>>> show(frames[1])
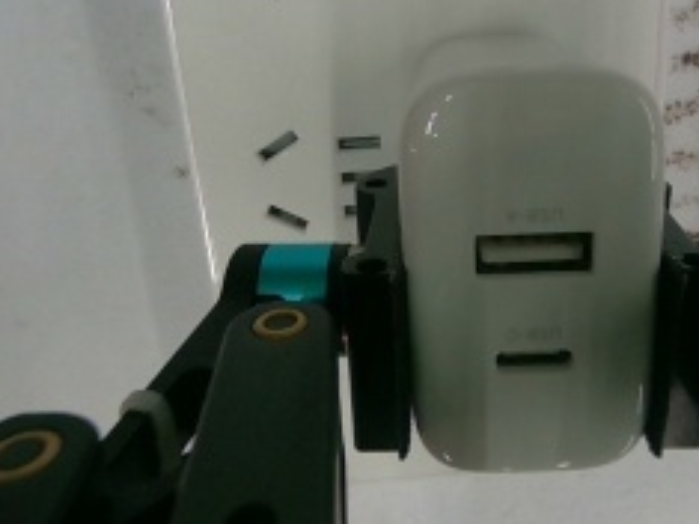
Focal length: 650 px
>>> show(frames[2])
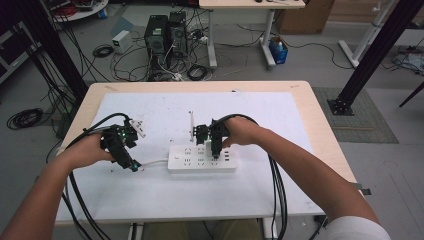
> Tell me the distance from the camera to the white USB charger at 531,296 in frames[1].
About 3.0 inches from the camera.
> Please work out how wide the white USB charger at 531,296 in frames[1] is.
Looks like 1.2 inches.
